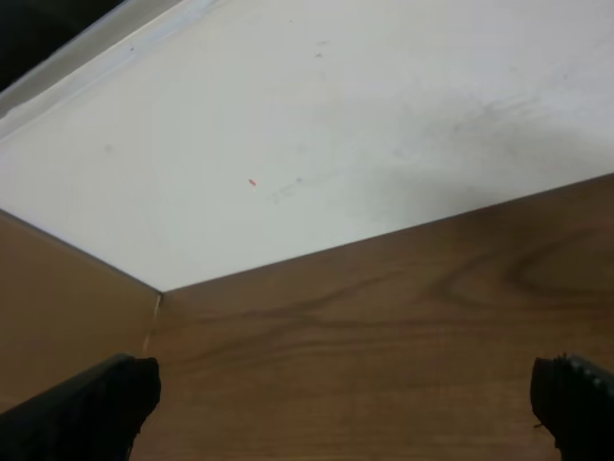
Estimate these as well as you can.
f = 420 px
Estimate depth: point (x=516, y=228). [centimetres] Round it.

About 47 centimetres.

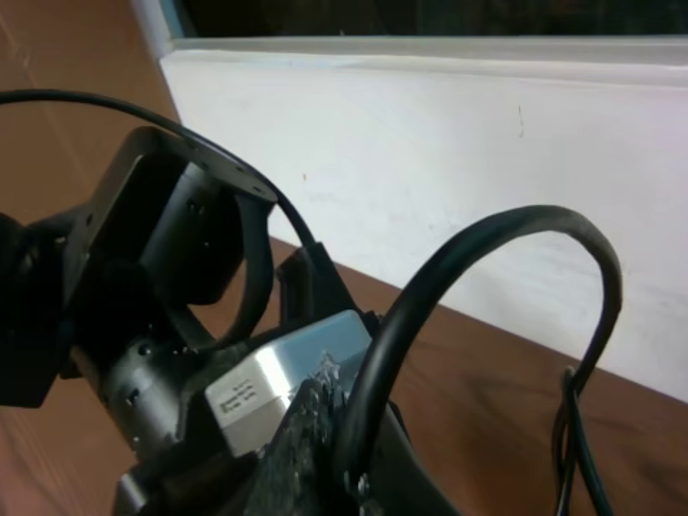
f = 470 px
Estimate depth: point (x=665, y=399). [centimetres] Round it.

About 55 centimetres.

